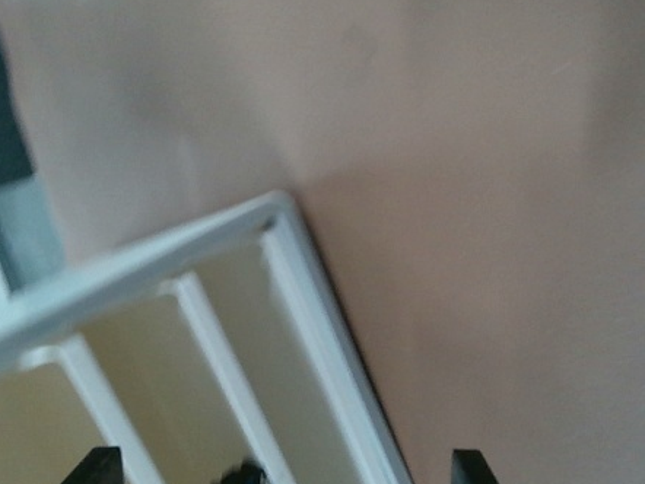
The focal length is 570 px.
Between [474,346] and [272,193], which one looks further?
[272,193]

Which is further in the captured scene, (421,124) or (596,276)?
(421,124)

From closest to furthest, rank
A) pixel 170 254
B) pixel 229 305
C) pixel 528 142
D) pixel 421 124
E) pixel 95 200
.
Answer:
pixel 528 142 → pixel 421 124 → pixel 170 254 → pixel 229 305 → pixel 95 200

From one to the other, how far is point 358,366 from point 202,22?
24.1 centimetres

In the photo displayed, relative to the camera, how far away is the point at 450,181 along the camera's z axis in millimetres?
274

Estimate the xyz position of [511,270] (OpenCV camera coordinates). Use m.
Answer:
(0.090, 0.014, 0.268)

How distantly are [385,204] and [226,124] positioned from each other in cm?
13.5

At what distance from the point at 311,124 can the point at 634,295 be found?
18.7 cm

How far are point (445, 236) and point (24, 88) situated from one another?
0.517 m

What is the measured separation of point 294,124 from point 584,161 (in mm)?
167

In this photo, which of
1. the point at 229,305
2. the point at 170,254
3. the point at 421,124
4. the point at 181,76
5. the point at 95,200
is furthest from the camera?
the point at 95,200

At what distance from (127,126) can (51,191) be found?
0.815 ft

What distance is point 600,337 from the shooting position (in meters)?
0.248

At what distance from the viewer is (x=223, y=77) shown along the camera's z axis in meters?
0.364

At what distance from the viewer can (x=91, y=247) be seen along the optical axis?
64.4cm

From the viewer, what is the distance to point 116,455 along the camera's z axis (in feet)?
0.472

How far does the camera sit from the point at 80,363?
261 millimetres

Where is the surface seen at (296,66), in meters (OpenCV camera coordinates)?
(-0.014, -0.097, 0.316)

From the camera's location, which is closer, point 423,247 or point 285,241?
point 423,247

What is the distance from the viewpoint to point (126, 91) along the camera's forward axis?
45.6 centimetres

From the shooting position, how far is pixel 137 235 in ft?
1.795

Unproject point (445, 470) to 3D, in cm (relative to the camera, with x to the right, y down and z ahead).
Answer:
(8.0, 14.8, 35.9)

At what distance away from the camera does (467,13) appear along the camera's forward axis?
0.778 feet
